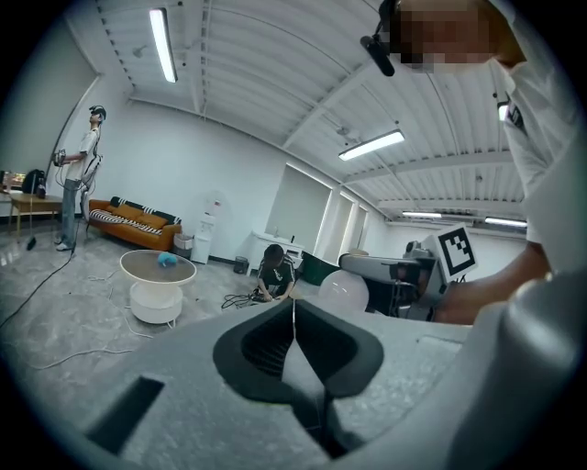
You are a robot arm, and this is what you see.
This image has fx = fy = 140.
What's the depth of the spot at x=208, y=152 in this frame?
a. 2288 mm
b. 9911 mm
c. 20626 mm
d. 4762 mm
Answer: a. 2288 mm
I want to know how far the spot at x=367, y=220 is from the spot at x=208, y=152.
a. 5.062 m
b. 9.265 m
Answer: a. 5.062 m
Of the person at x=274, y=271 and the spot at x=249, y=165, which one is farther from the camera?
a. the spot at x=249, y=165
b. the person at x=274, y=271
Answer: a. the spot at x=249, y=165
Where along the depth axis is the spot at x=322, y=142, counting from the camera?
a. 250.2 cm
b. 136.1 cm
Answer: a. 250.2 cm
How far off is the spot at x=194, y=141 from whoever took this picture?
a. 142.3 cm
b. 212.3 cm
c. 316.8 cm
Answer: b. 212.3 cm
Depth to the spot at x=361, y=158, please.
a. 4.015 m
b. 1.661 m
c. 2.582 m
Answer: c. 2.582 m
